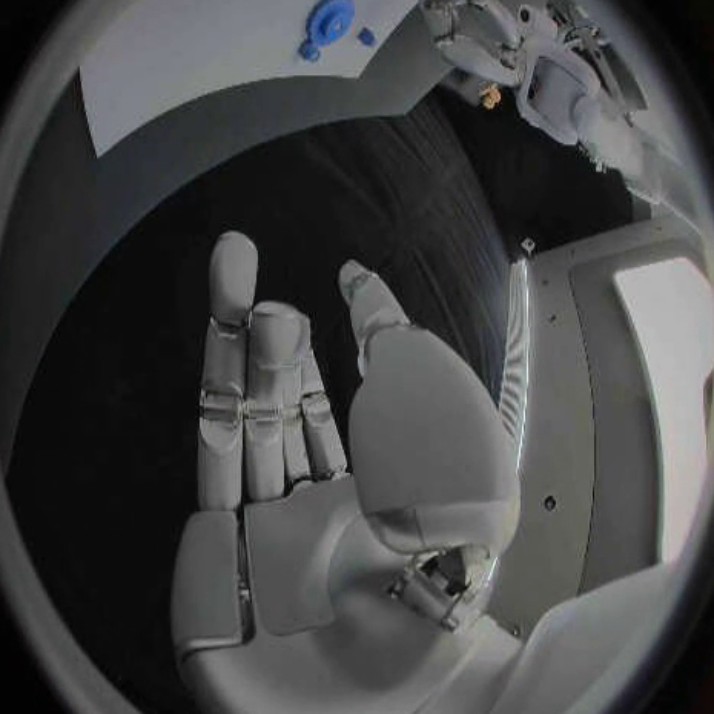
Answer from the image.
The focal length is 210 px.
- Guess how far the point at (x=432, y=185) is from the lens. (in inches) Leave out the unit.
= 48.5
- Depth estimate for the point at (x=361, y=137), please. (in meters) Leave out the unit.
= 0.847
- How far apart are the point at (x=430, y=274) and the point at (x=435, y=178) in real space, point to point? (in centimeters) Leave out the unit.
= 73.8
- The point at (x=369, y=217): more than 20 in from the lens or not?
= yes
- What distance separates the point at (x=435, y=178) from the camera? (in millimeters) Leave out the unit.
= 1281
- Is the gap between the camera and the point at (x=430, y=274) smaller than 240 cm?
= yes
